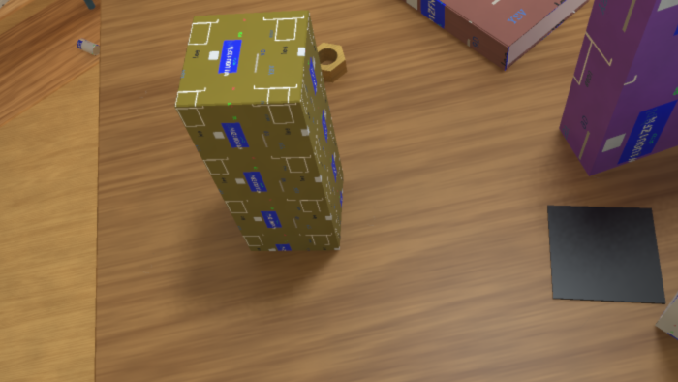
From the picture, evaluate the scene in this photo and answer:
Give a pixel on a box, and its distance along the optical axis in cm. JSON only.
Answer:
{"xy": [264, 127], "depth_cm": 40.3}

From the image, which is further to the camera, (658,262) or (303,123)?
(658,262)

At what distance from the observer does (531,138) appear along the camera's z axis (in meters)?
0.58

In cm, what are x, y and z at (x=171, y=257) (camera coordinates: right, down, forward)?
(-13.9, 5.5, 56.1)

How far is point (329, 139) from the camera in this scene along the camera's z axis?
0.50 m

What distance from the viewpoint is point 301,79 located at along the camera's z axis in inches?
15.31

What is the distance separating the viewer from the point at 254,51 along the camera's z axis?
40.4 cm

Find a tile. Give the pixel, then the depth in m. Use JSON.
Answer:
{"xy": [604, 254], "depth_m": 0.515}

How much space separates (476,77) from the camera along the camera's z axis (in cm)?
62.0

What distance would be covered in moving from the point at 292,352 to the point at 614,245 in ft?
0.85

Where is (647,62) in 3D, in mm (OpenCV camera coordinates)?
(202, -84, 440)

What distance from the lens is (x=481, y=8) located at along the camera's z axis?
0.62 metres

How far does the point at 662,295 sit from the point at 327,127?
0.906 ft

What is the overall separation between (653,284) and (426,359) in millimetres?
178

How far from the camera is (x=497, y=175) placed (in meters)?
0.56

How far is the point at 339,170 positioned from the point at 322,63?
0.474 ft

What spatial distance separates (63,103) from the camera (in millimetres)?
1541

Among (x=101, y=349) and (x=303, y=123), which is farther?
(x=101, y=349)

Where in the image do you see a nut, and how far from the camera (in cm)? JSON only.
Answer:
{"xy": [333, 55], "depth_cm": 64.4}
